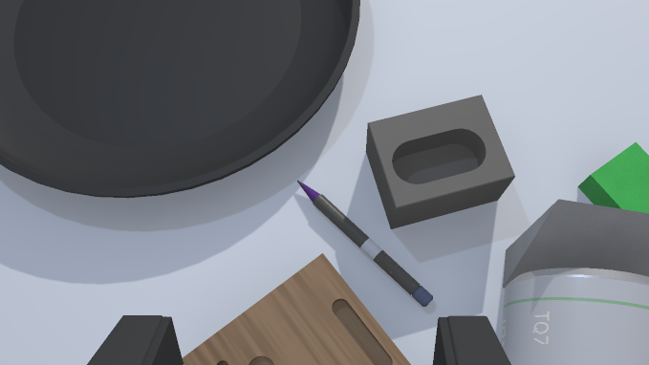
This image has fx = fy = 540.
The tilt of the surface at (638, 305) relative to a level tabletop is 8 degrees.
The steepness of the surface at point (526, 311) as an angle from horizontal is 62 degrees.
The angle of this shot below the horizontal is 67 degrees.
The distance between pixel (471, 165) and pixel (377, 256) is 7.0 cm.
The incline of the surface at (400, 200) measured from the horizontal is 1 degree.
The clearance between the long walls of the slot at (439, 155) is 2.4 cm.
